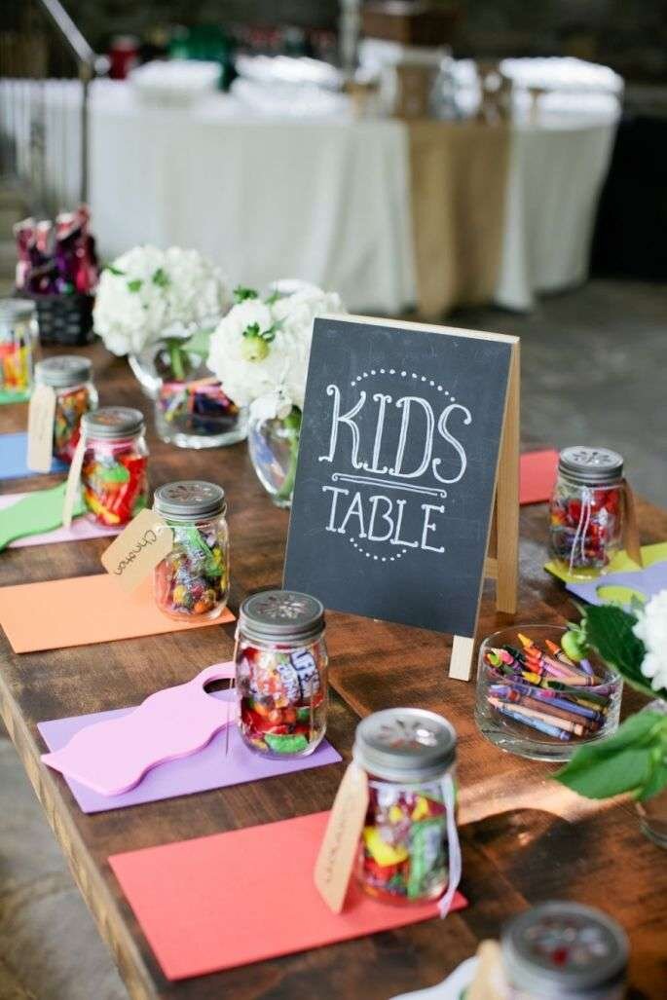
Of the mason jar filled with candy seen at (409, 806) and the kraft paper name tag seen at (342, 838), the bigger one in real life is the mason jar filled with candy.
Of the wooden easel and the kraft paper name tag seen at (342, 838), the shallower in depth is the kraft paper name tag.
In the real scene, the kraft paper name tag seen at (342, 838) and the wooden easel seen at (500, 520) are separated by 0.49 m, point to point.
In the comparison of the orange paper placemat seen at (244, 899) and the wooden easel, the larger is the wooden easel.
The real-world length of the purple paper placemat seen at (184, 769) comes to approximately 0.21 m.
